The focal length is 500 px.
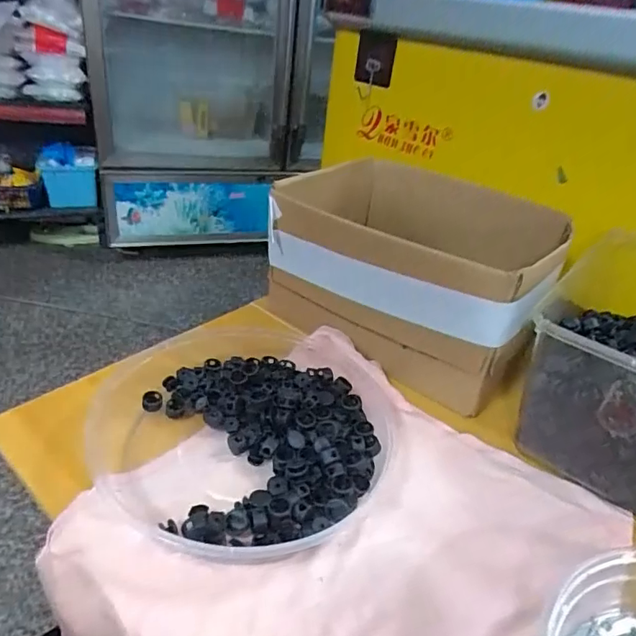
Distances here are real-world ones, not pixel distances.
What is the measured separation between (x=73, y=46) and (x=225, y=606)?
1.558m

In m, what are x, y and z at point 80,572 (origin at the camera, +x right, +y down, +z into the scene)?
(-0.153, 0.163, 0.323)

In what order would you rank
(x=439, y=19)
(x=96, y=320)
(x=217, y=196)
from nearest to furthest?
(x=439, y=19) < (x=96, y=320) < (x=217, y=196)

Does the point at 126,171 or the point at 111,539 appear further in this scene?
the point at 126,171

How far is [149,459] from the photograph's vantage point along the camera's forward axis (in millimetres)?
409

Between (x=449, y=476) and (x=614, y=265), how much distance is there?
34.8cm

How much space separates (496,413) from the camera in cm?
49.5

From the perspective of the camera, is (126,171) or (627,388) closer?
(627,388)

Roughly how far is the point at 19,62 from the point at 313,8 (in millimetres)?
846

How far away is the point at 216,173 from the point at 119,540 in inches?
55.82

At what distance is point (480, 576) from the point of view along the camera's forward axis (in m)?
0.347

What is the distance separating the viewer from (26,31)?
4.460ft

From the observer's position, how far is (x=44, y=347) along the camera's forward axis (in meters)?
1.328

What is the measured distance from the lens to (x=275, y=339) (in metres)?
0.523

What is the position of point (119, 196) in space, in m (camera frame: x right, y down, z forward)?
(-0.614, -0.374, 1.553)

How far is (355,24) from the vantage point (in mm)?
697

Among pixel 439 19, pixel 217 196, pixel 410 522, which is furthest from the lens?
pixel 217 196

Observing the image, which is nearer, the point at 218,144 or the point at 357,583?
the point at 357,583

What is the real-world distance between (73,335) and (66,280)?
0.972 feet

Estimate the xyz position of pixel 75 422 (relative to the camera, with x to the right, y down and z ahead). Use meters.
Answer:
(-0.207, 0.089, 0.430)

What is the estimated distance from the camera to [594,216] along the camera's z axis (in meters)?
0.602

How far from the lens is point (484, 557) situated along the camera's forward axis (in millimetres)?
361

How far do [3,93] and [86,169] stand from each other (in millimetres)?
289
